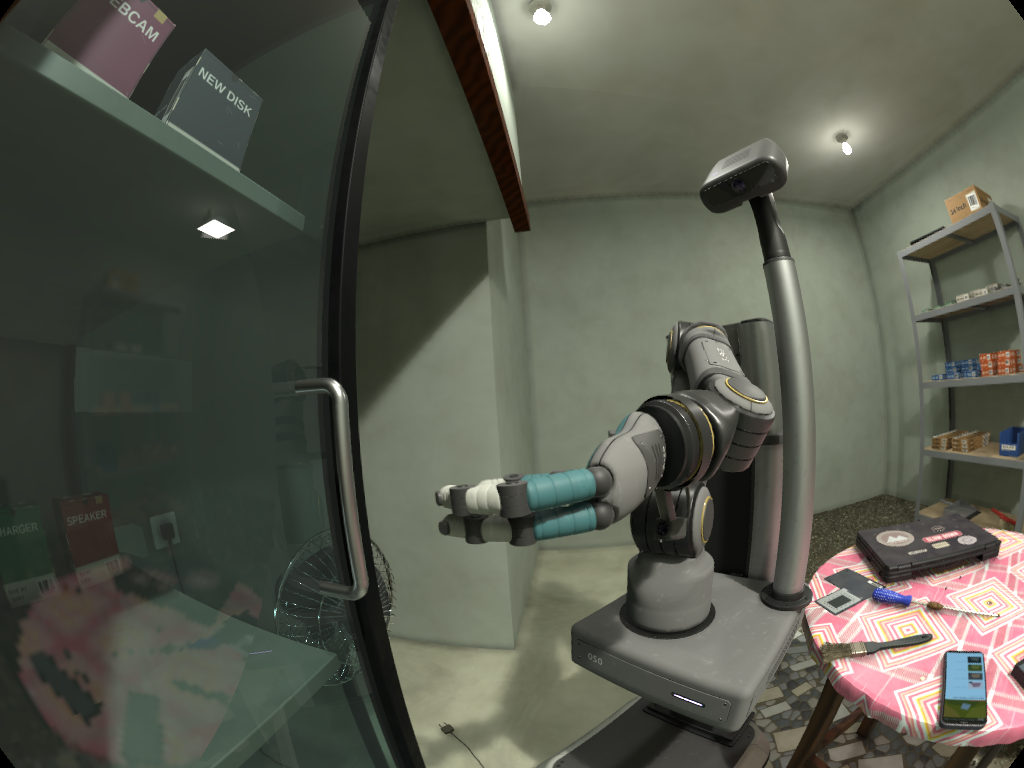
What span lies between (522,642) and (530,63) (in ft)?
8.266

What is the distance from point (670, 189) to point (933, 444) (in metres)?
2.557

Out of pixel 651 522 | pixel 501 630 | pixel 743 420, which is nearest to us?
pixel 743 420

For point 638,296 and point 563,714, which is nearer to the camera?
point 563,714

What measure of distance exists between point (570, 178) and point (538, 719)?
9.290 ft

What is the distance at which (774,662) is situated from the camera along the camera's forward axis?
0.988 feet

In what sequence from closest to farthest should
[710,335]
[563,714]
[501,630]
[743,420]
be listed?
1. [743,420]
2. [710,335]
3. [563,714]
4. [501,630]

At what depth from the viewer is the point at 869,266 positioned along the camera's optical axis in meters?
2.093

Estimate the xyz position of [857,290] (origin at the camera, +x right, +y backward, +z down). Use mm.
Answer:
(2863, -2143, -775)

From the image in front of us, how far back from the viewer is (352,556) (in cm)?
20.6

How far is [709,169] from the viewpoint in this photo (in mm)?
2035

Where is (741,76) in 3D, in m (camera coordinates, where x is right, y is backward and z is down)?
(1.111, -1.158, -1.489)

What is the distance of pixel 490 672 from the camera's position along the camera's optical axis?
1148 millimetres

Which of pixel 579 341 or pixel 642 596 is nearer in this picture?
pixel 642 596

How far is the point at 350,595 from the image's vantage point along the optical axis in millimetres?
206

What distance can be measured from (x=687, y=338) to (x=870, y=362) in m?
3.172

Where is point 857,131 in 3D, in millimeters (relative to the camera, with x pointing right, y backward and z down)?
(2119, -1238, -1549)

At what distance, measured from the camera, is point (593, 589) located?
179.3cm

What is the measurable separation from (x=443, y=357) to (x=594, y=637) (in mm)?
1123

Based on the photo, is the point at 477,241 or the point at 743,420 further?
the point at 477,241

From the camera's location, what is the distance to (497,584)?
4.345 feet

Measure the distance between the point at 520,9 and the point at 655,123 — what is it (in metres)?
1.035

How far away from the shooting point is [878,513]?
1723mm
